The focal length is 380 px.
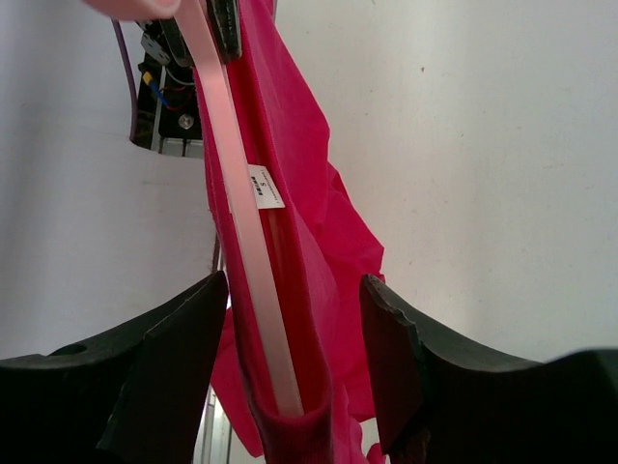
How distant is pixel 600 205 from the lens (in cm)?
50.2

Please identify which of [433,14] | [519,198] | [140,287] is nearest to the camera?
[140,287]

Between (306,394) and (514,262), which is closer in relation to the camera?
(306,394)

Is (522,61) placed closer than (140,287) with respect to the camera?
No

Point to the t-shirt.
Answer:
(320, 222)

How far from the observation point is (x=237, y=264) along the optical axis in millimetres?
115

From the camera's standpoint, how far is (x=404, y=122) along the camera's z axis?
50.6 cm

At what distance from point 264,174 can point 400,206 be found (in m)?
0.388

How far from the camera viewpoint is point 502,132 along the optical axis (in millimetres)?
511

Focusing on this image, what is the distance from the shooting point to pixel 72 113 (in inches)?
19.19

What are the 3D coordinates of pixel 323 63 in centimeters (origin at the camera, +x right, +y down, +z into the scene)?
(1.9, -23.8, 51.3)

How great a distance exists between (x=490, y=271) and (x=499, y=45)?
32.0cm

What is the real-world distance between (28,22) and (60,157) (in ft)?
0.643

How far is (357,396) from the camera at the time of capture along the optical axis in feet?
1.453

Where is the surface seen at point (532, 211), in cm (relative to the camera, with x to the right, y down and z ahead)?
(29.6, -3.5, 49.7)

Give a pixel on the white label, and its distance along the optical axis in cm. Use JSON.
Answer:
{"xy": [266, 187], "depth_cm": 12.3}

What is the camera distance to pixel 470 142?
507 mm

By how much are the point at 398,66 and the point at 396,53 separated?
1.9cm

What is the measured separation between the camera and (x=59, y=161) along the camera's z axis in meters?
0.477
